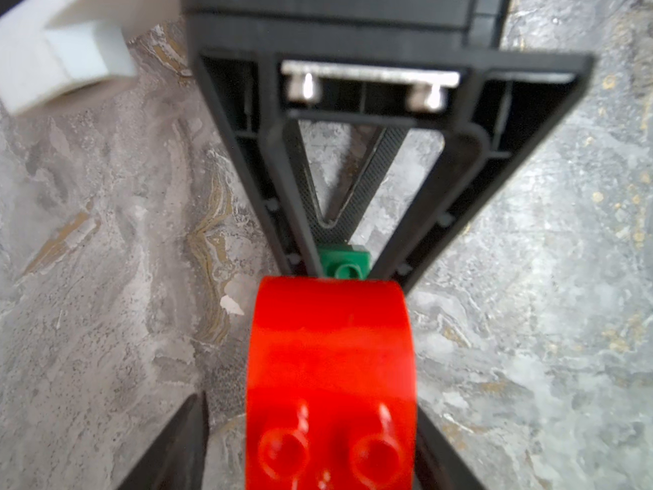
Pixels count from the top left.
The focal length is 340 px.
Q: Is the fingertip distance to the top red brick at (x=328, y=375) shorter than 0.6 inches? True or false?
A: false
